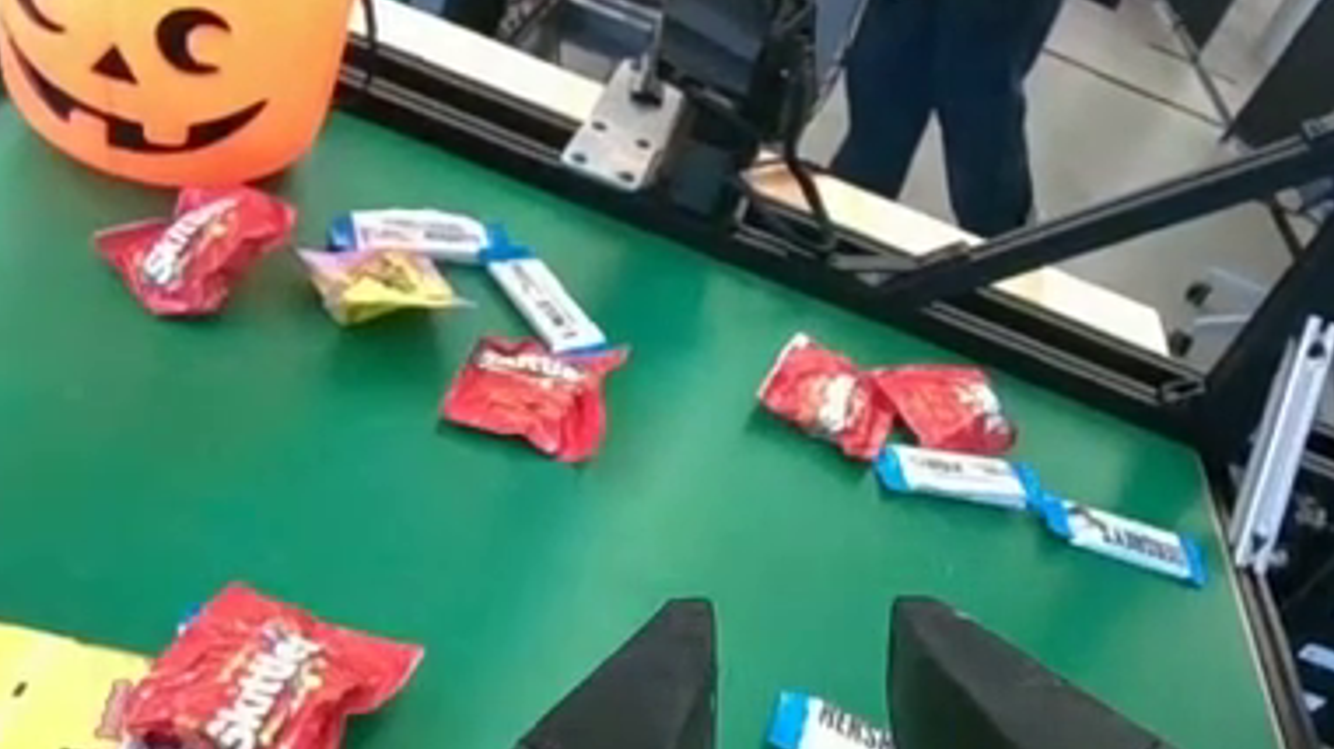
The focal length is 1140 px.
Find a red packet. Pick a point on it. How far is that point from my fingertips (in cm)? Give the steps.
Where the fingertips would meet: pixel (816, 657), depth ~ 11.0 cm
Red packet: pixel (180, 257), depth ~ 50.0 cm
Ahead = object depth - fingertip depth = 50.0 - 11.0 = 39.0 cm
Right of the fingertips ~ -24.5 cm
Down from the fingertips ~ -10.8 cm
Distance = sqrt(ahead**2 + right**2 + down**2) = sqrt(39.0**2 + (-24.5)**2 + (-10.8)**2) = 47.3 cm
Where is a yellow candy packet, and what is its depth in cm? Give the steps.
Location: (372, 285)
Edges: (316, 287), (449, 287)
Apparent size = 449 - 316 = 133 px
Actual size ~ 6.1 cm
Distance = focal length * actual size / apparent size = 1140 * 6.1 / 133 = 52.3 cm
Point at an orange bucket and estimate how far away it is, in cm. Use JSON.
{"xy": [218, 15], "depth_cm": 49.6}
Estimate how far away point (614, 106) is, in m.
0.768
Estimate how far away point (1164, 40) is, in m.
5.145
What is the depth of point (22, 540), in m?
0.391
